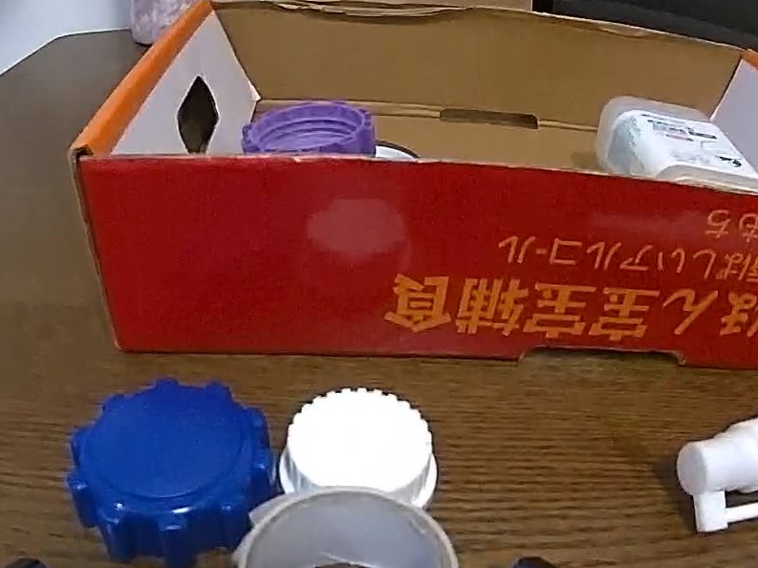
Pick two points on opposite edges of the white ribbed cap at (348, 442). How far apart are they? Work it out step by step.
Real size ≈ 3.8 cm
Edge pixels: (286, 436), (433, 452)
Apparent size = √((433 − 286)² + (452 − 436)²) = 148 px
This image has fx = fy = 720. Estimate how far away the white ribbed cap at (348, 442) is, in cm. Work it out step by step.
Depth = focal length × real size / apparent size = 720 × 3.8 / 148 = 18.5 cm
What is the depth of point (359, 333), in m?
0.22
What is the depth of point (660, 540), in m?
0.17
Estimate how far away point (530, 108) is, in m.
0.39
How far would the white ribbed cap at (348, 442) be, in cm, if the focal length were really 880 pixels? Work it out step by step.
Depth = focal length × real size / apparent size = 880 × 3.8 / 148 = 22.6 cm
